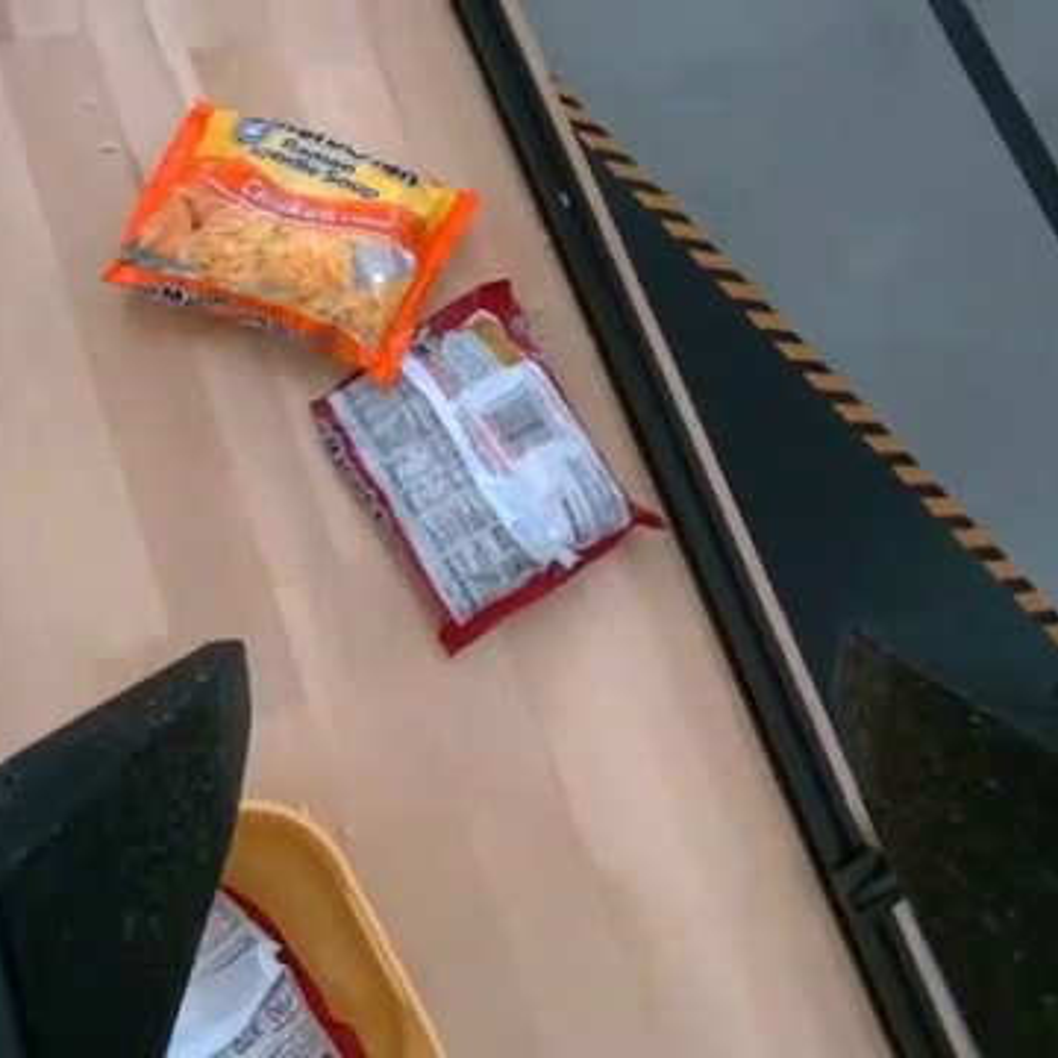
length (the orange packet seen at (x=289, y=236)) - 14.3 centimetres
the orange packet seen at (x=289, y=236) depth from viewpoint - 43.3 centimetres
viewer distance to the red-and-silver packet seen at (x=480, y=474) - 42.5 centimetres
